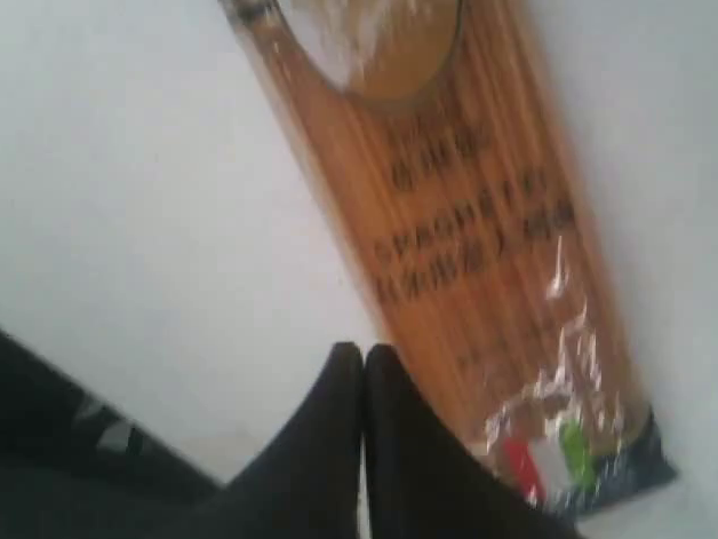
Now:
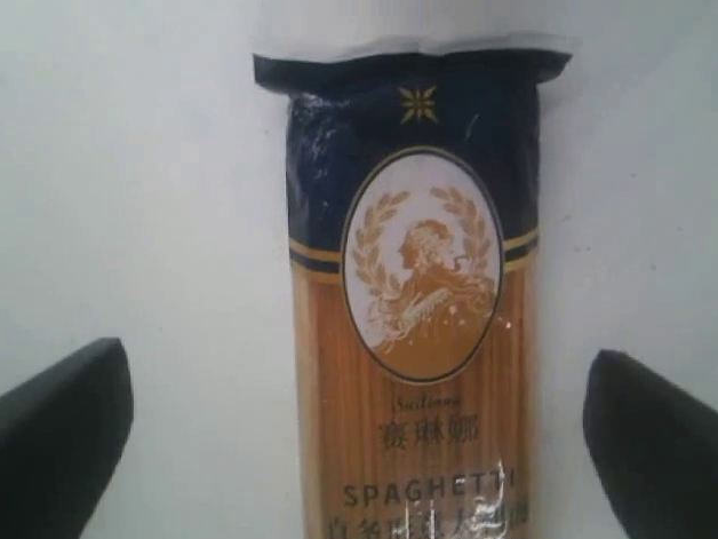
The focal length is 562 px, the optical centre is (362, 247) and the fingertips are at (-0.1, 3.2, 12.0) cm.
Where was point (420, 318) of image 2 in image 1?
[380, 25]
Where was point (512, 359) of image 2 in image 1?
[504, 35]
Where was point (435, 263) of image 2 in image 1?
out of view
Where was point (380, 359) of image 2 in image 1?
[357, 93]
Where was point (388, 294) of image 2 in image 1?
[334, 13]
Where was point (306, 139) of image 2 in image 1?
out of view
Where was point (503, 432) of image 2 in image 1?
[519, 129]
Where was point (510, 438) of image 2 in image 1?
[527, 133]
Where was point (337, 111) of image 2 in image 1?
out of view
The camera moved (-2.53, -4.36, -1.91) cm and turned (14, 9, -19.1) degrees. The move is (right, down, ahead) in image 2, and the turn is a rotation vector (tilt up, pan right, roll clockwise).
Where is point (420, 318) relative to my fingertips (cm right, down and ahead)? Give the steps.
Match in image 1: (380, 25)
Lens distortion: small
With the camera's turn undone = (380, 25) rotated by (-14, -9, 19.1) degrees = (340, 173)
Shift in y = 173 − 318 = -145 px
Pixels from centre = 173 − 247 = -74 px
Depth = (focal length × move down − pixels from centre × move ahead) ÷ shift = (562 × (-4.36) − (-74) × (-1.91)) ÷ (-145) = (-2450.32 − 141.34) ÷ (-145) = -2591.66 ÷ (-145) = 17.9 cm
Right of the camera = (x − centre x) × depth ÷ focal length = (420 − 362) × 17.9 ÷ 562 = 1.8 cm
Down from the camera = (y − centre y) × depth ÷ focal length = (318 − 247) × 17.9 ÷ 562 = 2.3 cm
Offset = (right, down, depth) − fingertips = (1.8, 2.3, 17.9) − (-0.1, 3.2, 12.0) = (1.9, -0.9, 5.9) cm
Between the fingers? no
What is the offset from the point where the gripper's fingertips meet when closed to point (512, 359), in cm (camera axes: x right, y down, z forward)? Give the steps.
Match in image 1: (504, 35)
Lens distortion: small
With the camera's turn undone = (504, 35) rotated by (-14, -9, 19.1) degrees = (444, 222)
Shift in y = 222 − 359 = -137 px
Pixels from centre = 222 − 247 = -25 px
Depth = (focal length × move down − pixels from centre × move ahead) ÷ shift = (562 × (-4.36) − (-25) × (-1.91)) ÷ (-137) = (-2450.32 − 47.75) ÷ (-137) = -2498.07 ÷ (-137) = 18.2 cm
Right of the camera = (x − centre x) × depth ÷ focal length = (512 − 362) × 18.2 ÷ 562 = 4.9 cm
Down from the camera = (y − centre y) × depth ÷ focal length = (359 − 247) × 18.2 ÷ 562 = 3.6 cm
Offset = (right, down, depth) − fingertips = (4.9, 3.6, 18.2) − (-0.1, 3.2, 12.0) = (5.0, 0.4, 6.2) cm
Between the fingers? no
